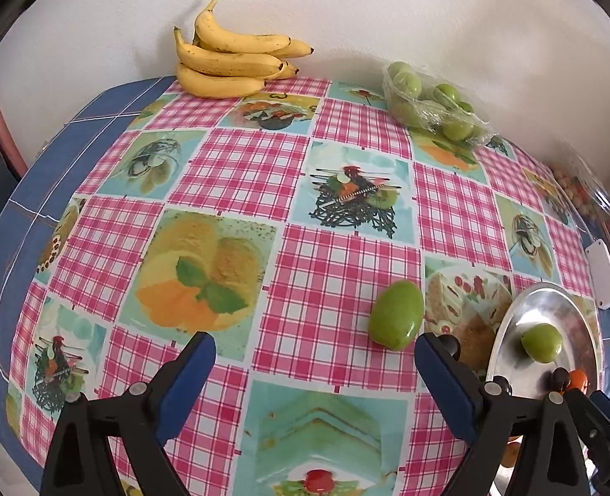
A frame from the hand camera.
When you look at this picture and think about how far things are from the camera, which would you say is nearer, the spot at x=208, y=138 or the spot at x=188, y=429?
The spot at x=188, y=429
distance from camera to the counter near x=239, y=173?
25.4 cm
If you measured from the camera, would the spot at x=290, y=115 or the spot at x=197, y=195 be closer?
The spot at x=197, y=195
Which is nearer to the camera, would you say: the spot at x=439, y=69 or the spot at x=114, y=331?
The spot at x=114, y=331
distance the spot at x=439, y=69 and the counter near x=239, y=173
39.1 cm
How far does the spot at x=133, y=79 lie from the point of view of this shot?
40.7 cm
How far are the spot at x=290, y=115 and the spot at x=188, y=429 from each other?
35.8 cm
